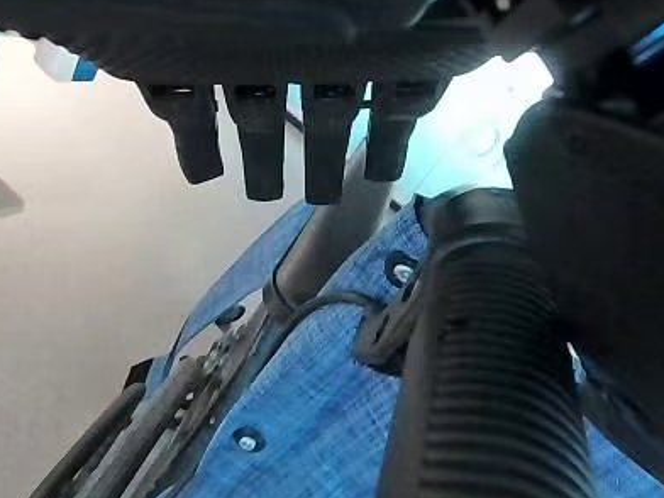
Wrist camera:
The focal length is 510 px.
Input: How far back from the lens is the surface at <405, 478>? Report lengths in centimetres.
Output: 5.2 cm
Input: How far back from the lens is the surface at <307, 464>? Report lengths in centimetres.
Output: 21.9 cm
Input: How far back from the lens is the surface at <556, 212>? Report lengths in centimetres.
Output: 5.8 cm
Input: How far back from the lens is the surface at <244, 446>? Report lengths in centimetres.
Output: 22.7 cm
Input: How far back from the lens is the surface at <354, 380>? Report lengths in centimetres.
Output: 20.0 cm
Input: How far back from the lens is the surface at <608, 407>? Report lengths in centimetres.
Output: 6.6 cm
